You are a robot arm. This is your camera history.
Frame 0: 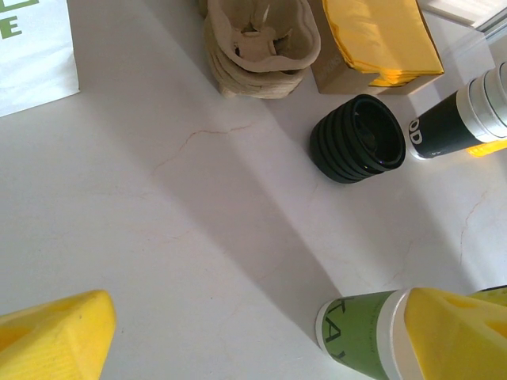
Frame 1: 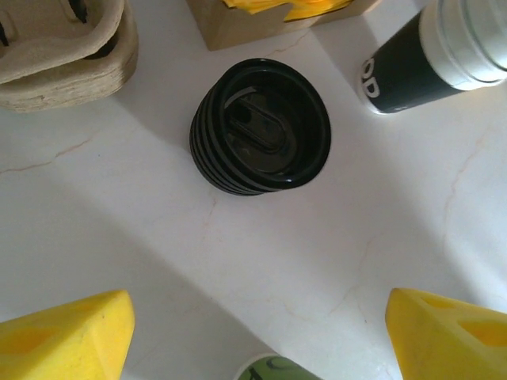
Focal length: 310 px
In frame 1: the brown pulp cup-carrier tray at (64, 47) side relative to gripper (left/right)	left
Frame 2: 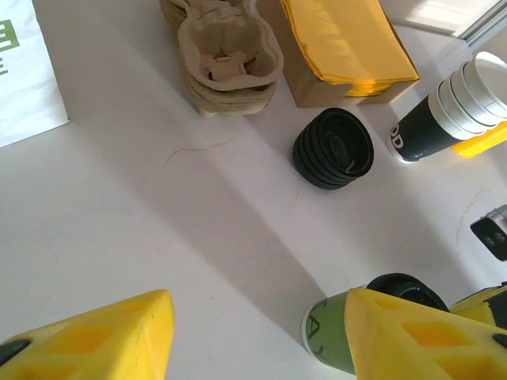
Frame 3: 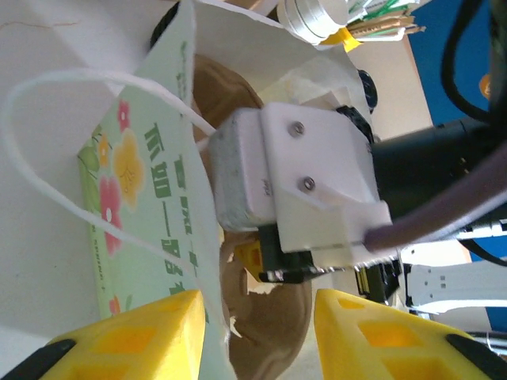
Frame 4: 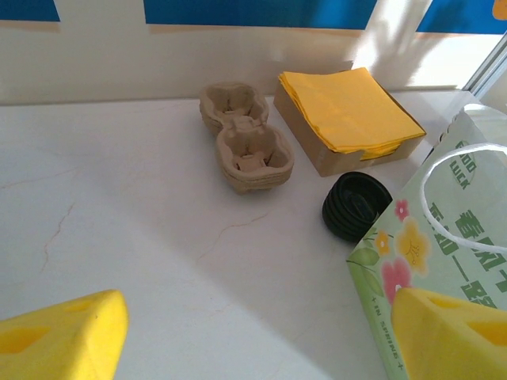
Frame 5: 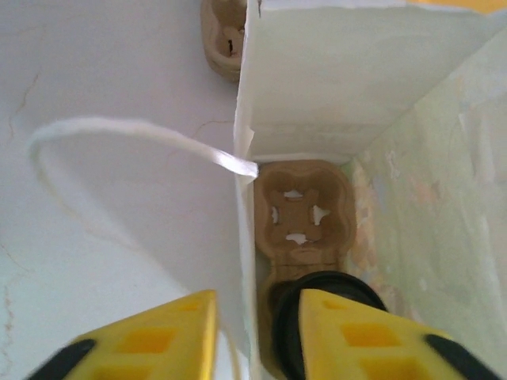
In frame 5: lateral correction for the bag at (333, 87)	4.4cm to the right
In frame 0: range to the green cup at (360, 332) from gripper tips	20.4cm
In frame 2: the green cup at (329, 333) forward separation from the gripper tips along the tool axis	12.3cm
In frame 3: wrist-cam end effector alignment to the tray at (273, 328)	1.2cm to the right; 11.6cm down
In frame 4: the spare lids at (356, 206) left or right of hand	right
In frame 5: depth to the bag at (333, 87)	18.2cm
